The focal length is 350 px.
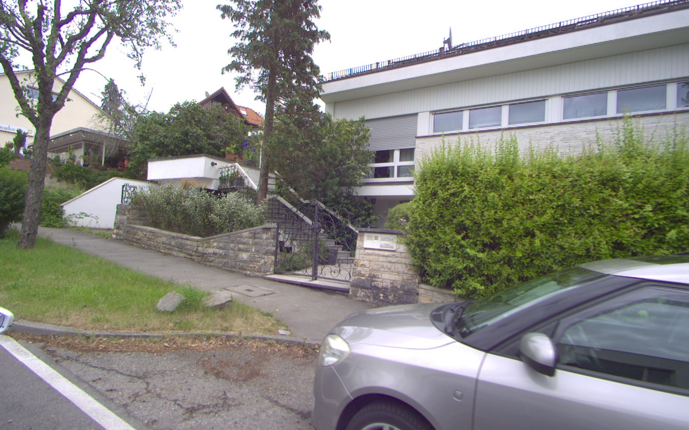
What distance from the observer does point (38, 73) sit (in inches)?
247

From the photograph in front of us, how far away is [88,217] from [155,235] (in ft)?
18.5

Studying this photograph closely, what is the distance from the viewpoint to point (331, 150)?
975 centimetres

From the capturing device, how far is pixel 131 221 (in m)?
10.9

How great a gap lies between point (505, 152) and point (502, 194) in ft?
2.09

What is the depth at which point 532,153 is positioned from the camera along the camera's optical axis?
5.41 meters

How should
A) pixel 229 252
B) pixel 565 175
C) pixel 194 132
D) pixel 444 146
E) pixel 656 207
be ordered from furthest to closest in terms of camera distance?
pixel 194 132, pixel 229 252, pixel 444 146, pixel 565 175, pixel 656 207

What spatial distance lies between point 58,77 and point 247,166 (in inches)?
348

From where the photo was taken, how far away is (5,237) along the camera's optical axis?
7733 millimetres

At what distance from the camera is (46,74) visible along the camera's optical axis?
6336 millimetres

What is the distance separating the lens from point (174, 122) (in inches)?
744

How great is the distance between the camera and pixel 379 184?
12580 millimetres

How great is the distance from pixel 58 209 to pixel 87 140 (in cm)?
1561

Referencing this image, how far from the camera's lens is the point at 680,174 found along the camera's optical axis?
12.9 ft

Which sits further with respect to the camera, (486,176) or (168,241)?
(168,241)

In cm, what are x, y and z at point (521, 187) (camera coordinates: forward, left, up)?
(484, -241, 49)

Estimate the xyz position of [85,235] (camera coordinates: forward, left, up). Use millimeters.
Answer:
(11366, 8346, -351)

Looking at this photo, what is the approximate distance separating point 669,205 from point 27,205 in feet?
33.1

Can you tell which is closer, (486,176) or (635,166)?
(635,166)

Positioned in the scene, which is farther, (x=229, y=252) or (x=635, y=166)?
(x=229, y=252)

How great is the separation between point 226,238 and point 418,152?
6719 mm

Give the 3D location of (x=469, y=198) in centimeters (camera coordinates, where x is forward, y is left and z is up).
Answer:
(519, -180, 37)

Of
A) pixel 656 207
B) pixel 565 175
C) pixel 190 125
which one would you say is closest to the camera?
pixel 656 207
